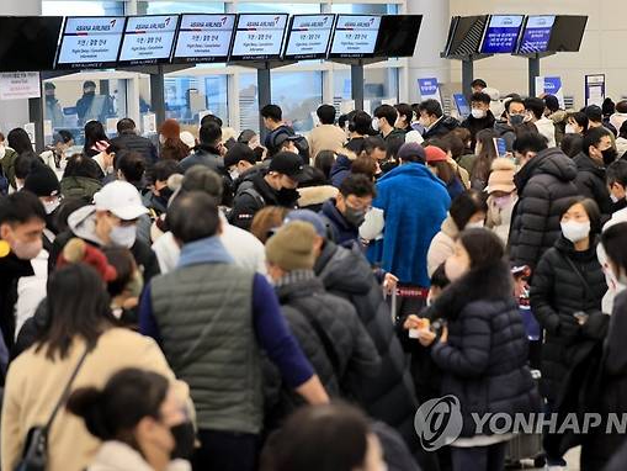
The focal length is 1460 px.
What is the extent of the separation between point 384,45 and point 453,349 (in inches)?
466

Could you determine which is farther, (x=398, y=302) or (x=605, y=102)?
(x=605, y=102)

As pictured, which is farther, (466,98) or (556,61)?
(556,61)

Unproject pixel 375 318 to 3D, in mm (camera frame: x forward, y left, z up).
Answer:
(5724, -241, -326)

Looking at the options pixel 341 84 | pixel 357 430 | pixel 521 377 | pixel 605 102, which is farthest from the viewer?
pixel 341 84

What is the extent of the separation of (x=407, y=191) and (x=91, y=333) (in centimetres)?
452

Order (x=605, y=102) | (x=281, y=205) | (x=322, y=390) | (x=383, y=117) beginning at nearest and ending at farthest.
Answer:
(x=322, y=390)
(x=281, y=205)
(x=383, y=117)
(x=605, y=102)

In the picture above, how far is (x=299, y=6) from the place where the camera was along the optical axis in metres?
22.9

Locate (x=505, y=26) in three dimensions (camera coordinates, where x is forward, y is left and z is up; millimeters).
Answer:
(20064, -2638, 2866)

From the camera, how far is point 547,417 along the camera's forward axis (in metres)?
6.61

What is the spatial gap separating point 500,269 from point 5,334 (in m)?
2.08

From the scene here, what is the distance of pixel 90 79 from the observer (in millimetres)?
18857

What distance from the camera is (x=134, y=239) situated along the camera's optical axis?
6.14 meters

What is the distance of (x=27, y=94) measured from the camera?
12859 mm

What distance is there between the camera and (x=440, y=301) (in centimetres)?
597

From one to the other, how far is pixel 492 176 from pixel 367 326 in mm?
3563

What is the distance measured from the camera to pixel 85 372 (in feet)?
14.3

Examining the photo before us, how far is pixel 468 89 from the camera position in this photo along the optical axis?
19826 millimetres

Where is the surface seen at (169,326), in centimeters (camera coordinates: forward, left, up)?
(490, 48, -30)

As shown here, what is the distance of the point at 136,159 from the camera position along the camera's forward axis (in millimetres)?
8494

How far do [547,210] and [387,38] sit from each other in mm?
9389

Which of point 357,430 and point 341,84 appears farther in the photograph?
point 341,84

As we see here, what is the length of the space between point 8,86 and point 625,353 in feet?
27.5
